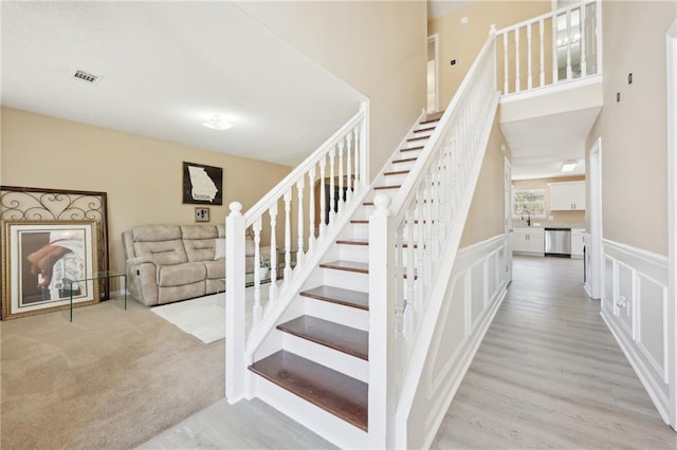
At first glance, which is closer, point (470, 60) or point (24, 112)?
point (24, 112)

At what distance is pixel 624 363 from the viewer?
2170mm

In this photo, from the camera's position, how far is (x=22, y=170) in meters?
3.38

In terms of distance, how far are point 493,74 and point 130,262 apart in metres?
5.20

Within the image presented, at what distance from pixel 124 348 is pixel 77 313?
5.05 feet

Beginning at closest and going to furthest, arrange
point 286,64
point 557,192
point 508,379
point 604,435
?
point 604,435 → point 508,379 → point 286,64 → point 557,192

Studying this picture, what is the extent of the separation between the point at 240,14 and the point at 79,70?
5.52 feet

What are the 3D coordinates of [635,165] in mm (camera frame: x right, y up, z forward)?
(2214, 446, 2143)

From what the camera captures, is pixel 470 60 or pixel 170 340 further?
pixel 470 60

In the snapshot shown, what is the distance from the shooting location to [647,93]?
1.88 meters

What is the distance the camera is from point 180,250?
4.41m

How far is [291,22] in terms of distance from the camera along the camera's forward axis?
220 centimetres

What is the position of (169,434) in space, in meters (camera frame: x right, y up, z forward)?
(-0.87, -1.08, 1.48)

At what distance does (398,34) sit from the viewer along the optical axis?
140 inches

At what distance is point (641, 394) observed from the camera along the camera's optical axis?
1793 millimetres

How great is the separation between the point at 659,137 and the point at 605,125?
1544mm

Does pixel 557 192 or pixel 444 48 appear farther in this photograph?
pixel 557 192

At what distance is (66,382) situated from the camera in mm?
1958

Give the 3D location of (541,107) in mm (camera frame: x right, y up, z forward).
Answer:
(2356, 1372, 3340)

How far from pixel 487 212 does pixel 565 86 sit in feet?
6.11

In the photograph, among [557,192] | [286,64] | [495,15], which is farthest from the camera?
[557,192]

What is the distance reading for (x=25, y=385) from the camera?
1931mm

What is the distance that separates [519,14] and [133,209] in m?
7.02
